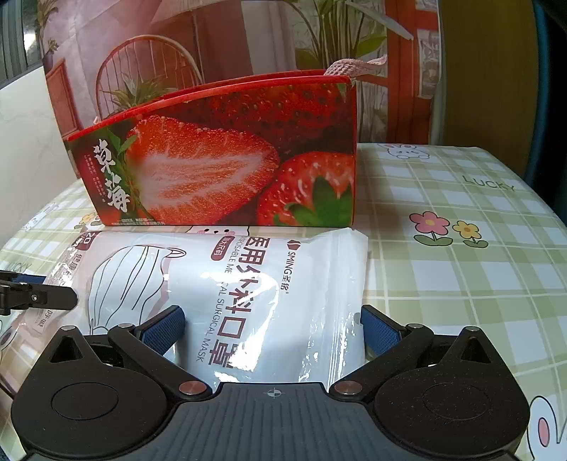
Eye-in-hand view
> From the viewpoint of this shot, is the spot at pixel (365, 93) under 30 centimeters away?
no
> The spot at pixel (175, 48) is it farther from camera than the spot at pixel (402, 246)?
yes
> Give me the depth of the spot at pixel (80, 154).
23.9 centimeters
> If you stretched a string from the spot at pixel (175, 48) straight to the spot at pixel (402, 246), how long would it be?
61.7 centimeters
